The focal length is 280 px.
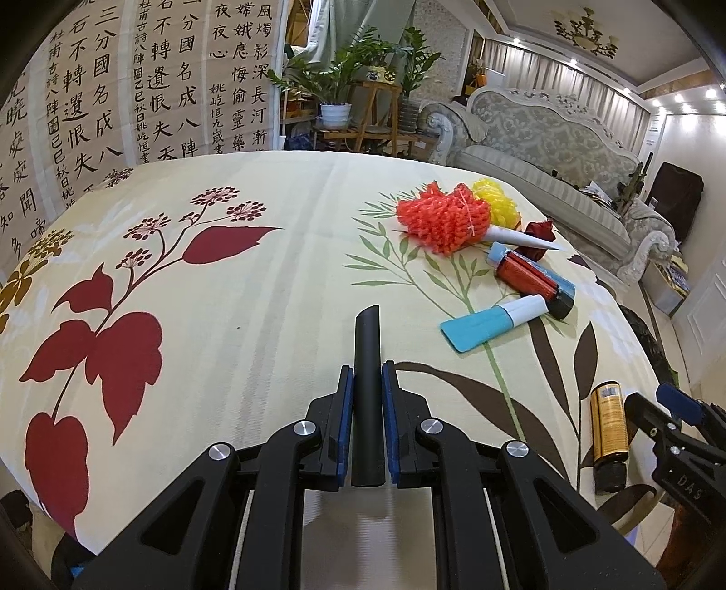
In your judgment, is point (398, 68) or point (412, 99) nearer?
point (398, 68)

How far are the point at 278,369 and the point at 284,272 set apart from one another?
7.7 cm

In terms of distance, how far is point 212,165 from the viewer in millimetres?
339

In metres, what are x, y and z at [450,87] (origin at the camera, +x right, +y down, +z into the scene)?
(1.269, -3.286, 3.110)

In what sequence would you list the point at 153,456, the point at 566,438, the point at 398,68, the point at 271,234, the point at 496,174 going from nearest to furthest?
1. the point at 153,456
2. the point at 566,438
3. the point at 271,234
4. the point at 398,68
5. the point at 496,174

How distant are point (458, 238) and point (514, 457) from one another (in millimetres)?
180

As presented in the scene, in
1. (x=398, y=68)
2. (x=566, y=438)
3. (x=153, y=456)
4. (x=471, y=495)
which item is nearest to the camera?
(x=471, y=495)

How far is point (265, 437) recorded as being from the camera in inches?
4.24

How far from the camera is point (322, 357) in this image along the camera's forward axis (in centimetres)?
14.3

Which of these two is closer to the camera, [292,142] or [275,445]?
[275,445]

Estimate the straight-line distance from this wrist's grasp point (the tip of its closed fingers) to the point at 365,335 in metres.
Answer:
0.02

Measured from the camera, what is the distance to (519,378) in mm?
147

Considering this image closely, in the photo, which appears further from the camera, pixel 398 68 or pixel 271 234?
pixel 398 68

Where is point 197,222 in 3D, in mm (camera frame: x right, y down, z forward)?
(-160, -79, 221)

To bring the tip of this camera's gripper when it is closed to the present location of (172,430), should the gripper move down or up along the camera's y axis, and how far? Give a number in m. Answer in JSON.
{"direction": "down", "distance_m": 0.024}

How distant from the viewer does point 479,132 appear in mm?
1645

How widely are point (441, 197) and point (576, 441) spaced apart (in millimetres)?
204

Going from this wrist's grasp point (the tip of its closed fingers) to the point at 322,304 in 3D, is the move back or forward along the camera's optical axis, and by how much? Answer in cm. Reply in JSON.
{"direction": "forward", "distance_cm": 3.9}

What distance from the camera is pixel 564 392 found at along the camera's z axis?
0.463ft

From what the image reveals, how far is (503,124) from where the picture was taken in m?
1.67

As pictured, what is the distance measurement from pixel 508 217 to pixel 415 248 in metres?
0.11

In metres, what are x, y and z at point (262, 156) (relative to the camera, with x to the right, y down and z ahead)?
(-0.164, -0.234, 0.372)

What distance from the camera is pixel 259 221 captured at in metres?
0.23

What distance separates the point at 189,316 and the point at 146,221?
173 millimetres

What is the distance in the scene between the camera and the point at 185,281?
0.547 ft

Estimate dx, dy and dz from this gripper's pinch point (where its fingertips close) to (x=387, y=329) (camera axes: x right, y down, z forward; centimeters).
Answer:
(1.2, -2.1, 3.1)

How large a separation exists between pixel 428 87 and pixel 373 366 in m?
3.91
